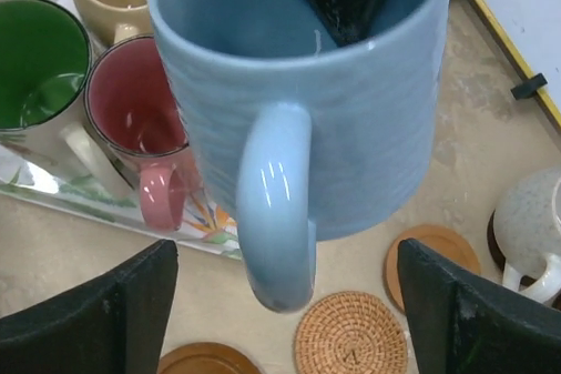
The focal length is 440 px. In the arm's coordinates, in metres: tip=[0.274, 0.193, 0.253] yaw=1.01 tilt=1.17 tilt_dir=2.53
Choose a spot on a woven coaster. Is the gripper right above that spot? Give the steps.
Woven coaster: pixel (350, 342)
Spot straight below the gripper: (286, 247)
Error right in the picture ~ 0.077 m
Error up in the picture ~ -0.040 m
Picture right, in the arm's axes = (cos(yaw), sin(yaw)) = (cos(1.01), sin(1.01)) = (0.532, 0.847)
Picture up, in the arm's axes = (-sin(yaw), cos(yaw)) = (-0.847, 0.532)
Move = error right * picture right + error up * picture up = 0.077 * (0.532, 0.847) + (-0.040) * (-0.847, 0.532) = (0.075, 0.044) m
Goal = tip + move = (0.274, 0.193) + (0.075, 0.044) = (0.349, 0.237) m
Distance to move = sqrt(0.075**2 + 0.044**2) = 0.087 m
Lined up (within 0.02 m)? 0.087 >= 0.02, so no
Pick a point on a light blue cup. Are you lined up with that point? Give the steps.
Light blue cup: pixel (310, 131)
Spot straight below the gripper: (286, 247)
Error right in the picture ~ 0.003 m
Error up in the picture ~ 0.024 m
Picture right, in the arm's axes = (cos(yaw), sin(yaw)) = (cos(1.01), sin(1.01)) = (0.532, 0.847)
Picture up, in the arm's axes = (-sin(yaw), cos(yaw)) = (-0.847, 0.532)
Move = error right * picture right + error up * picture up = 0.003 * (0.532, 0.847) + 0.024 * (-0.847, 0.532) = (-0.019, 0.015) m
Goal = tip + move = (0.274, 0.193) + (-0.019, 0.015) = (0.255, 0.208) m
Distance to move = sqrt((-0.019)**2 + 0.015**2) = 0.024 m
Lined up (within 0.02 m)? 0.024 >= 0.02, so no
